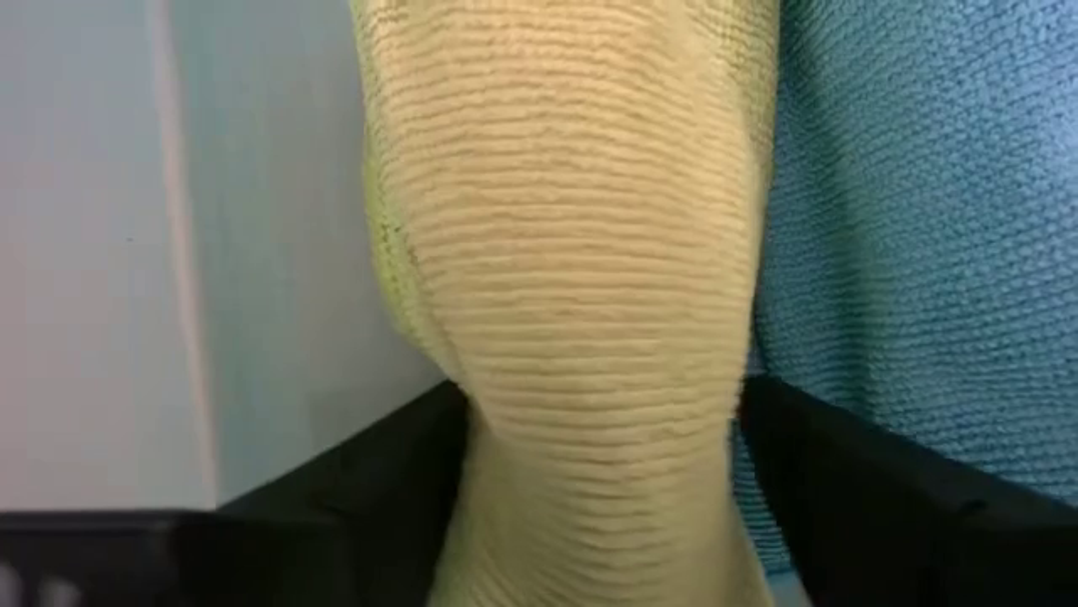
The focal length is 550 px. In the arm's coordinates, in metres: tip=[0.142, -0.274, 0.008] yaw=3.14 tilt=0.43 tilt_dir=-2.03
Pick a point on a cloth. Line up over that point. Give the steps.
Cloth: pixel (570, 115)
Where the gripper would land: (594, 404)
Offset right in the picture ≈ -0.014 m
Offset up in the picture ≈ 0.042 m
Picture right, in the arm's axes = (cos(yaw), sin(yaw)) = (cos(3.14), sin(3.14)) = (-1.000, 0.002)
Picture up, in the arm's axes = (-sin(yaw), cos(yaw)) = (-0.002, -1.000)
Move = offset right × picture right + offset up × picture up = -0.014 × (-1.000, 0.002) + 0.042 × (-0.002, -1.000) = (0.014, -0.042) m
Goal = tip + move = (0.142, -0.274) + (0.014, -0.042) = (0.156, -0.316) m
Length of the move = √(0.014² + (-0.042)²) = 0.044 m
Already lined up (within 0.02 m)? 0.044 ≥ 0.02, so no
